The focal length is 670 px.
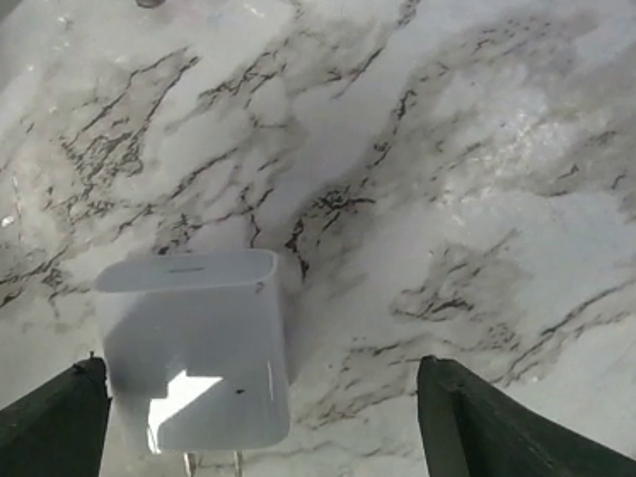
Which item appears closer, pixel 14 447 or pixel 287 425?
pixel 14 447

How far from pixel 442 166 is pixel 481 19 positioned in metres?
0.03

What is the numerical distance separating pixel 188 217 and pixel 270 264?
0.03m

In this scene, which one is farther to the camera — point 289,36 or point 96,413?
point 289,36

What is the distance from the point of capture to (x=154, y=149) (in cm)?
16.3

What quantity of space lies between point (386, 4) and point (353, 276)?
65mm

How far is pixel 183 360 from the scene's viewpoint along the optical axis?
14.8 cm

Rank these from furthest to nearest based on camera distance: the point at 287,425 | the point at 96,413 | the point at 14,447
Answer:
the point at 287,425, the point at 96,413, the point at 14,447

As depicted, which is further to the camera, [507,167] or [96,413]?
[507,167]

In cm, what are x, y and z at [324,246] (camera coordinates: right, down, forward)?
(0.2, 0.2, 16.9)

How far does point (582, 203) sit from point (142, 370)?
0.370ft

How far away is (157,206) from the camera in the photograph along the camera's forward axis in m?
0.17

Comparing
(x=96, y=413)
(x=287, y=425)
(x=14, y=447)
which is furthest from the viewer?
(x=287, y=425)

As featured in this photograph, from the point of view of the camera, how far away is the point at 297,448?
185mm

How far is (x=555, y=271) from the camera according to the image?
17.2 centimetres

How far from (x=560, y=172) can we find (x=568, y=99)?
0.02 m

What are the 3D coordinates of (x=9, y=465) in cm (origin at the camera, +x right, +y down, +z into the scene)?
(-4.5, 3.3, 9.3)

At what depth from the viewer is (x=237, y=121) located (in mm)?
161

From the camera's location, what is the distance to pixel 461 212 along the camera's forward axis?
167 mm

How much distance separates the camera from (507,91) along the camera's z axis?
16.0 centimetres

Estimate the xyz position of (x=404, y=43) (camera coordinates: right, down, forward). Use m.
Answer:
(0.020, -0.044, 0.157)

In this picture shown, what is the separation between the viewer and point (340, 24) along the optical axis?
0.16 m

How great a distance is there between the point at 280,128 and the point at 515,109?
5.5 cm
